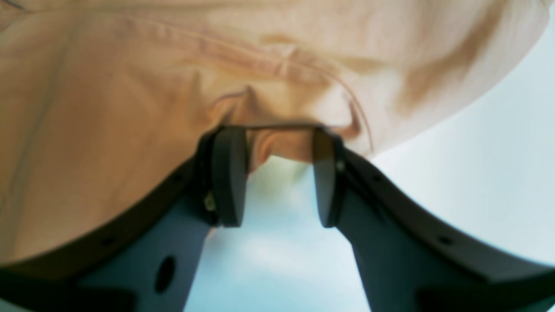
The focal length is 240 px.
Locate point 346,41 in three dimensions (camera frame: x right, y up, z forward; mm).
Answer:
(33, 55, 113)

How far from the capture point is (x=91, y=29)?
0.347ft

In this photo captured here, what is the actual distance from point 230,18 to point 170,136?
61 mm

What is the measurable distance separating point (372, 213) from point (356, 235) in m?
0.015

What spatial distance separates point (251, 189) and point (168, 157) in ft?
0.137

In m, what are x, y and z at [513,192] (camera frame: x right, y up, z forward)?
(0.130, -0.020, 0.129)

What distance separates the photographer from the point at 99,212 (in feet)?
0.359

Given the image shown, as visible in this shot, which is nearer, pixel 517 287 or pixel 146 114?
pixel 517 287

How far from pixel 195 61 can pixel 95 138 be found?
0.190 feet

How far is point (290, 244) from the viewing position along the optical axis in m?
0.123

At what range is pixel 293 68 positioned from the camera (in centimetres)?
11.1

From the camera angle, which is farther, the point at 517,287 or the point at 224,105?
the point at 224,105

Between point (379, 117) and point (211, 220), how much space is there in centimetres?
8.6

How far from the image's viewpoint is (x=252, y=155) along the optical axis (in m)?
0.108

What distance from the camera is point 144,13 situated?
4.17 inches

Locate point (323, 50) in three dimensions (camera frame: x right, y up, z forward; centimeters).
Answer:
(2.1, 5.0, 11.2)

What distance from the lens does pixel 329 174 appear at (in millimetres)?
90

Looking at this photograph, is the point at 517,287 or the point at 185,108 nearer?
the point at 517,287

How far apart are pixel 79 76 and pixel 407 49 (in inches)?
6.02

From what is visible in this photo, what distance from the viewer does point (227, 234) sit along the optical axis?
0.397ft

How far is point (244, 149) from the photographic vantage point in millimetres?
103
